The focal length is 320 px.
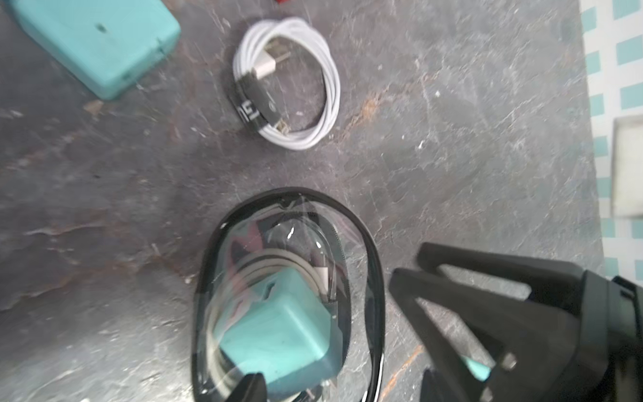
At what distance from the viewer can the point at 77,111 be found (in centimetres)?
13.8

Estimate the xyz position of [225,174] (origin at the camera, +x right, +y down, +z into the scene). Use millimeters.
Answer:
(-49, -13, 169)

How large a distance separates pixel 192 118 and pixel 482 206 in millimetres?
252

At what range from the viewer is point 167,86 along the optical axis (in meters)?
0.16

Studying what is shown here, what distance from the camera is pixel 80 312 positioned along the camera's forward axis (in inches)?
5.32

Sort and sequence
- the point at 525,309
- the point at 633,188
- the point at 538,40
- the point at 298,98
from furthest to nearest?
the point at 538,40 > the point at 298,98 > the point at 525,309 > the point at 633,188

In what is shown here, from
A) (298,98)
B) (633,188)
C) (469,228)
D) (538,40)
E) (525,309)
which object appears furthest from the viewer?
(538,40)

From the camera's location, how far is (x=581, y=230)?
0.41m

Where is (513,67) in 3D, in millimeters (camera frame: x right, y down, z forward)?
(204, -132, 333)

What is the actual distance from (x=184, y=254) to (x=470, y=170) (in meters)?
0.24

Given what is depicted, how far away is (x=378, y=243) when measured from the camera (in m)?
0.22

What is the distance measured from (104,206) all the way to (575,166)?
510mm

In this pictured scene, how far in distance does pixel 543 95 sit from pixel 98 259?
0.44 metres

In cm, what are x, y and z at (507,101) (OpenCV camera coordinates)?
(19.2, -9.5, 32.2)

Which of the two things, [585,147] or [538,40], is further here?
[585,147]

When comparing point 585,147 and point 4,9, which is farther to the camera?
point 585,147

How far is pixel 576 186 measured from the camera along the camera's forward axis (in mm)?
410

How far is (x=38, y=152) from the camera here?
0.431 feet

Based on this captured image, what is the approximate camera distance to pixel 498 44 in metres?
0.32

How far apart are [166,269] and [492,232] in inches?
10.84

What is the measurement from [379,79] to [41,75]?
0.18 meters

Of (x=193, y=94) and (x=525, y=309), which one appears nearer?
(x=525, y=309)

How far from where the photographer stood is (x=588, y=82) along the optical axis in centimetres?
44.8
